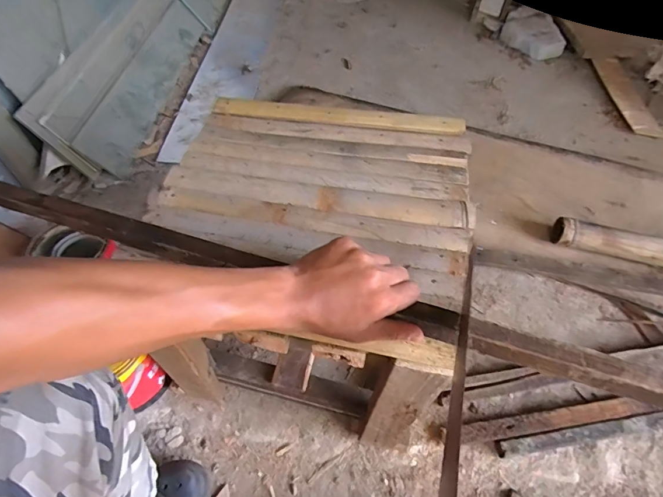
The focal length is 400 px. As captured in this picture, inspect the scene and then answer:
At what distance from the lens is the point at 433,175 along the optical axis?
1.690 ft

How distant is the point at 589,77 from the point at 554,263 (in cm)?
90.0

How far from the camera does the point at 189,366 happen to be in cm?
55.5

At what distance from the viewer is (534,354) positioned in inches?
13.77

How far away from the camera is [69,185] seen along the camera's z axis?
1022mm

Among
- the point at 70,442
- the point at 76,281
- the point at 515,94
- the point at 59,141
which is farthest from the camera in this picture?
the point at 515,94

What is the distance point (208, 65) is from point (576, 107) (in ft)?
4.089

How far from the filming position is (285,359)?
0.641 metres

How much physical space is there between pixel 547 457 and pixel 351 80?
47.42 inches

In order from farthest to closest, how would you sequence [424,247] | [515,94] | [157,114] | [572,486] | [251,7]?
[251,7] → [515,94] → [157,114] → [572,486] → [424,247]

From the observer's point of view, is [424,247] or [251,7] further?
[251,7]

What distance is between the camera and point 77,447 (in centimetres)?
30.5

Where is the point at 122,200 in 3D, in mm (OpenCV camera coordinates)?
(-520, -119, 952)

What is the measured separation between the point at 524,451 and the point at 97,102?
125.1cm

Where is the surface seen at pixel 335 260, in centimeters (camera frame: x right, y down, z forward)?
(0.3, 1.1, 34.4)

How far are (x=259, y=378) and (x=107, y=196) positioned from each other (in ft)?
2.172

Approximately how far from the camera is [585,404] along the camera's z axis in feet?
2.403

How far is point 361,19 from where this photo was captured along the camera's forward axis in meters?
1.673

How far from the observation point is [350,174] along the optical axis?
514mm

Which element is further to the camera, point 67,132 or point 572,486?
point 67,132

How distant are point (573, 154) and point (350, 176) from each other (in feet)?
3.024

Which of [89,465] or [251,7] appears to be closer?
[89,465]

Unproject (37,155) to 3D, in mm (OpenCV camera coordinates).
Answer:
(-745, -235, 959)
